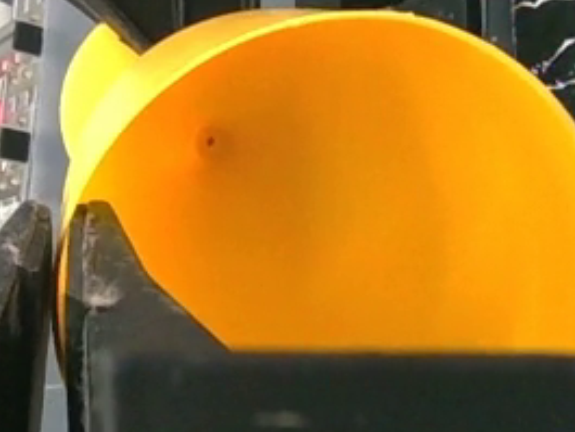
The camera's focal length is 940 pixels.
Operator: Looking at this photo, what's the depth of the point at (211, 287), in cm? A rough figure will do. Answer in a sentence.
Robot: The picture puts the point at (211, 287) at a depth of 20 cm.
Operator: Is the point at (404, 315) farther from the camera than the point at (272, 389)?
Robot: Yes
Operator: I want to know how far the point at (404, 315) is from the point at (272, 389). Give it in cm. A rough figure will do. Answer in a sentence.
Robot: As the crow flies, the point at (404, 315) to the point at (272, 389) is 15 cm.
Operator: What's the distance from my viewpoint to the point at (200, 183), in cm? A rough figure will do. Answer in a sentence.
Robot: The point at (200, 183) lies at roughly 19 cm from the camera.
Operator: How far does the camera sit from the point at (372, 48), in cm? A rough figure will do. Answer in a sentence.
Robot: Along the camera's viewing axis, the point at (372, 48) is 17 cm out.
